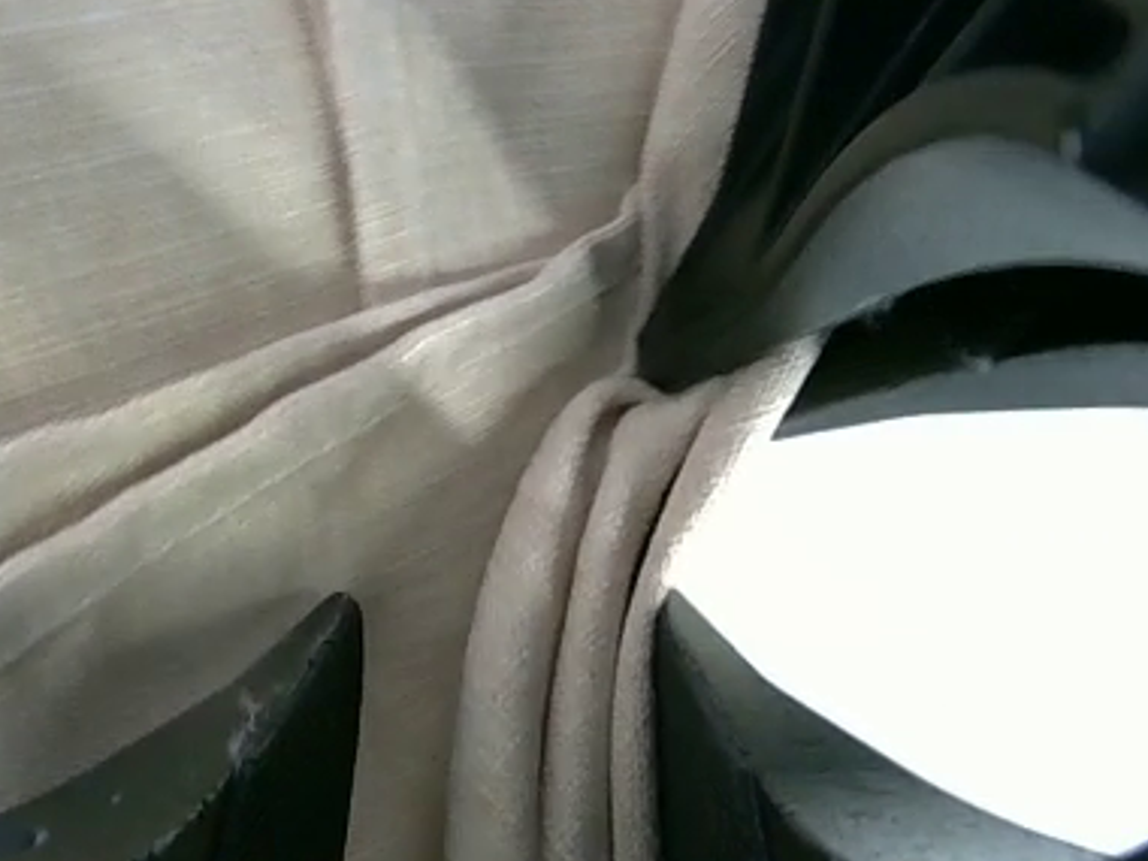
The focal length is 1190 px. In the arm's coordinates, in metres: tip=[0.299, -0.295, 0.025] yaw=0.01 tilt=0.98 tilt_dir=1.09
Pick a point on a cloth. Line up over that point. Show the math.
Cloth: at (119, 161)
Going straight down, the gripper lands at: (491, 593)
Error right in the picture ~ -0.043 m
Error up in the picture ~ 0.050 m
Picture right, in the arm's axes = (cos(yaw), sin(yaw)) = (cos(0.01), sin(0.01)) = (1.000, 0.010)
Picture up, in the arm's axes = (-sin(yaw), cos(yaw)) = (-0.010, 1.000)
Move = error right * picture right + error up * picture up = -0.043 * (1.000, 0.010) + 0.050 * (-0.010, 1.000) = (-0.043, 0.050) m
Target = tip + move = (0.299, -0.295) + (-0.043, 0.050) = (0.256, -0.245) m
Length of the move = sqrt((-0.043)**2 + 0.050**2) = 0.066 m
Already lined up (within 0.02 m)? 0.066 >= 0.02, so no
